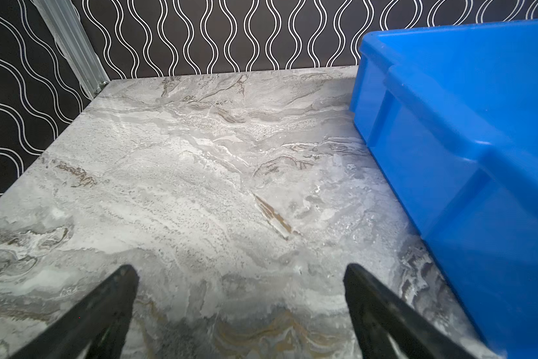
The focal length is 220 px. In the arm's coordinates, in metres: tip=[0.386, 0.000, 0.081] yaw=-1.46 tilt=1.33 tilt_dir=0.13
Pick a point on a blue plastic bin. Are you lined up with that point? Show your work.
Blue plastic bin: at (455, 105)
Where the gripper would land if lowered vertically: (249, 327)
Offset right in the picture ~ 0.131 m
Offset up in the picture ~ 0.075 m
Picture right, in the arm's axes = (cos(yaw), sin(yaw)) = (cos(-1.46), sin(-1.46)) = (0.111, -0.994)
Picture up, in the arm's axes = (-sin(yaw), cos(yaw)) = (0.994, 0.111)
Move = offset right * picture right + offset up * picture up = 0.131 * (0.111, -0.994) + 0.075 * (0.994, 0.111) = (0.089, -0.122) m
Goal = tip + move = (0.386, 0.000) + (0.089, -0.122) = (0.475, -0.122) m
Distance to move = sqrt(0.089**2 + (-0.122)**2) = 0.151 m
Lined up (within 0.02 m)? 0.151 >= 0.02, so no
